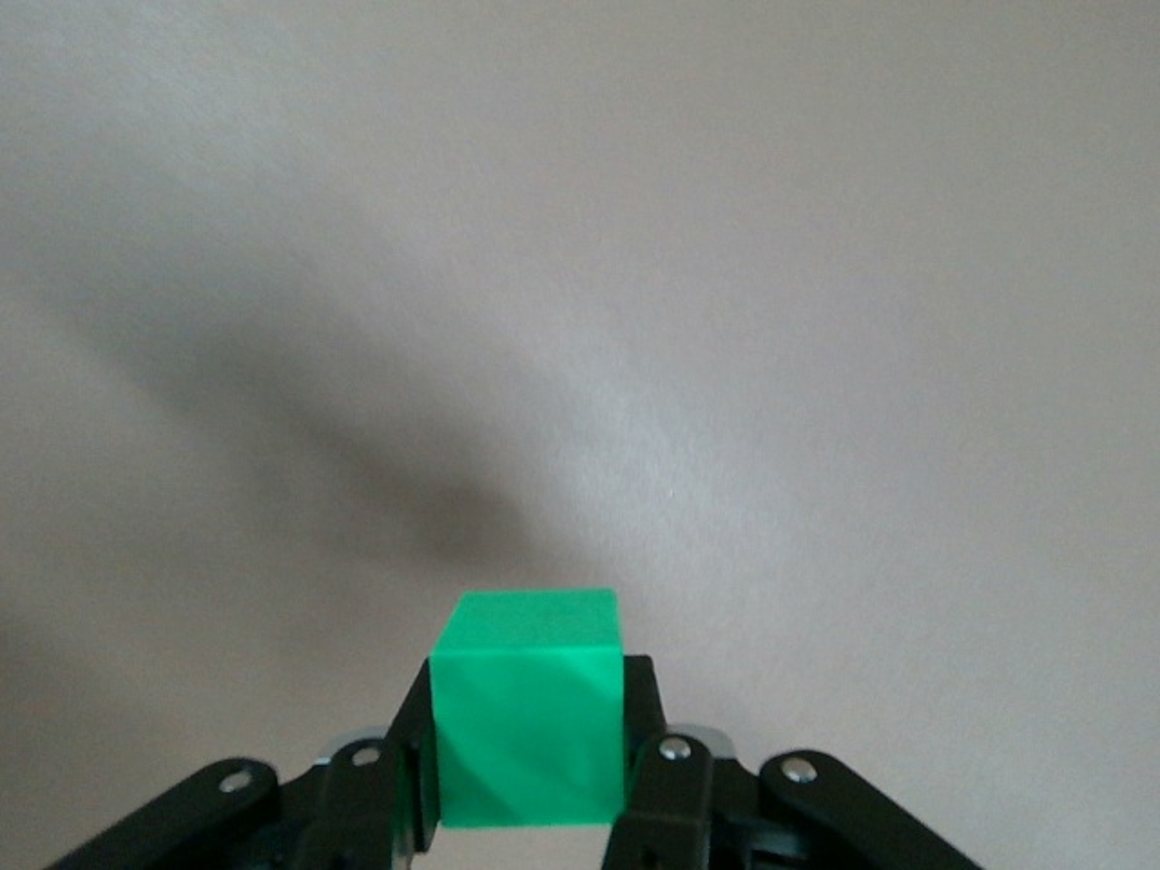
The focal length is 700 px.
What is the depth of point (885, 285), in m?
0.252
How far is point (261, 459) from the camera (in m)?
0.237
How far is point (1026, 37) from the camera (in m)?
0.254
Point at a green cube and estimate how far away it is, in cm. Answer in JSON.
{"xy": [530, 716], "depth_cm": 12.9}
